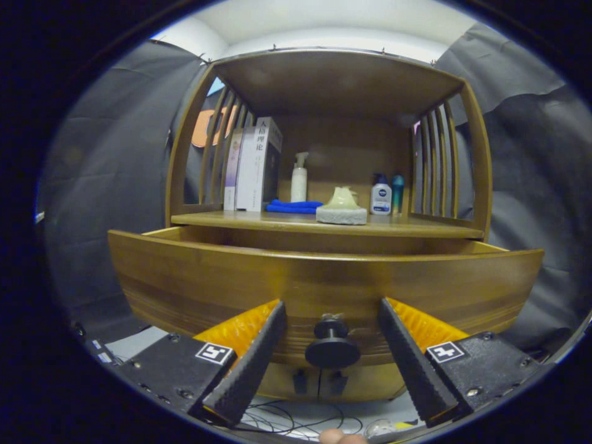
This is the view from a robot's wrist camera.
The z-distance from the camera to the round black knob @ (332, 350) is nine centimetres.
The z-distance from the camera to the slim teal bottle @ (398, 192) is fifty-six centimetres.
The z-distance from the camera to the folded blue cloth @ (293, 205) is forty-eight centimetres.
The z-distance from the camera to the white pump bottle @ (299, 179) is fifty-six centimetres.
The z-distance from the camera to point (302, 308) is fourteen centimetres.
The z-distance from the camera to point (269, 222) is twenty-seven centimetres.
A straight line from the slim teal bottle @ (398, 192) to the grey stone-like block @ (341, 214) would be forty centimetres long.
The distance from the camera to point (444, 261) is twelve centimetres.
